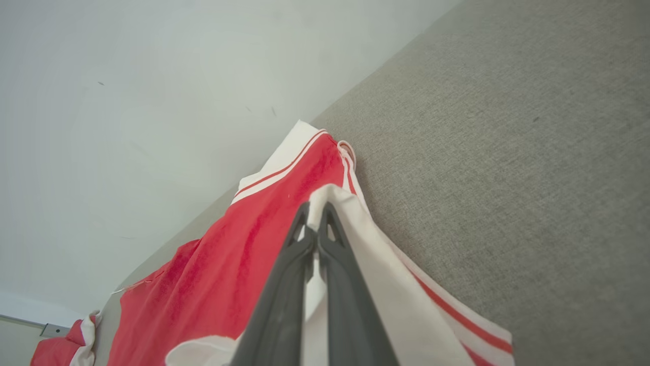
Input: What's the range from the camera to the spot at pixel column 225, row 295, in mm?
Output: 204 mm
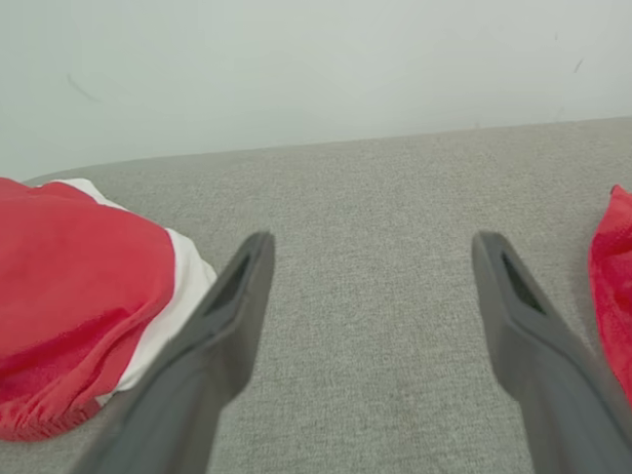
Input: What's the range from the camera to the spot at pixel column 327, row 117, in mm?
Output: 580 mm
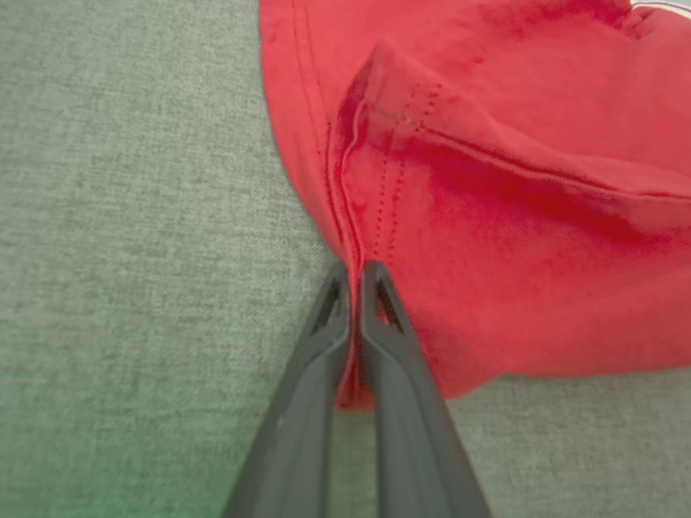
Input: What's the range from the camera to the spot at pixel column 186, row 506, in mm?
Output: 80 mm
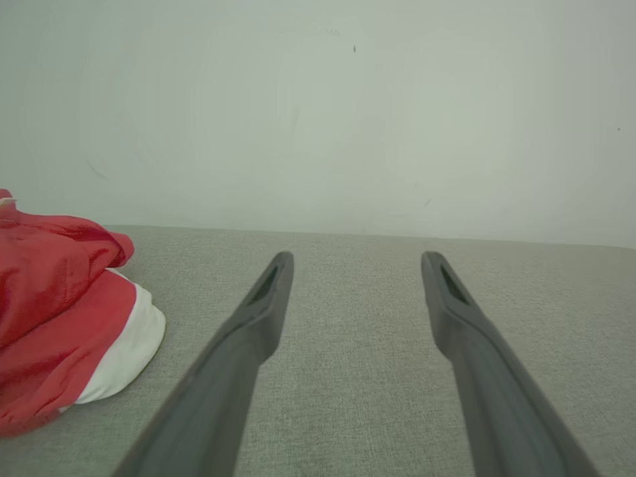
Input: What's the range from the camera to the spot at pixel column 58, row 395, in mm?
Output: 191 mm
